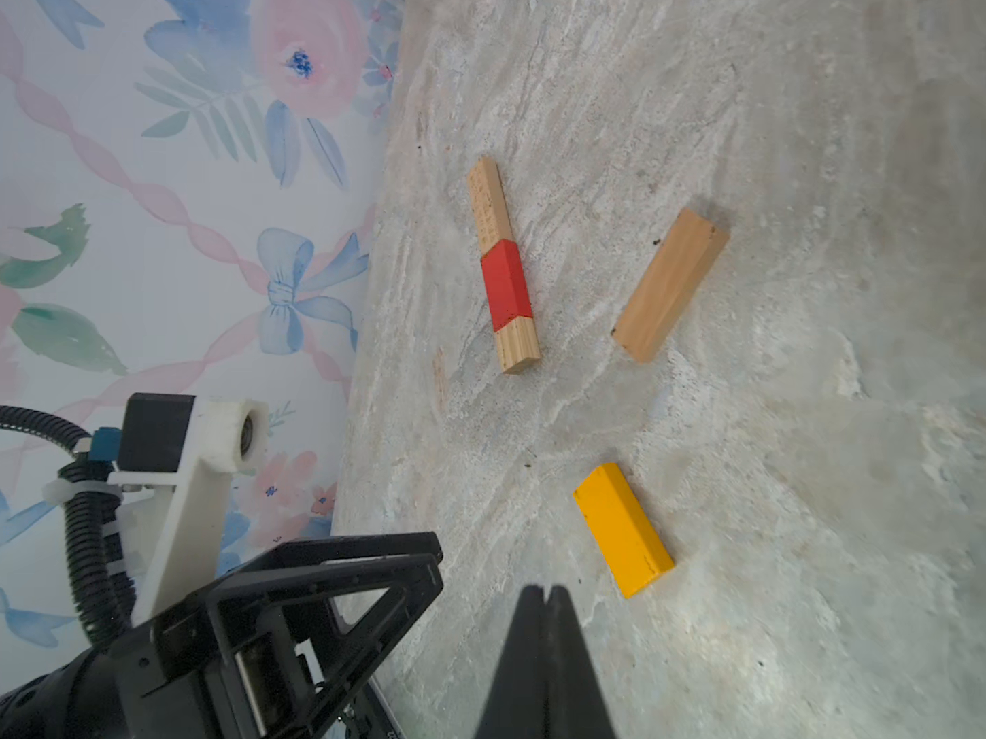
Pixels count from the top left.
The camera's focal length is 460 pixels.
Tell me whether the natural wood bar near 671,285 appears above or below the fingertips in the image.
Above.
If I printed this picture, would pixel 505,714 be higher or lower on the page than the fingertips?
Lower.
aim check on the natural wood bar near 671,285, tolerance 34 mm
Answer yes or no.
No.
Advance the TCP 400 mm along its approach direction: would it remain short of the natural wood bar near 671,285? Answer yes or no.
No.
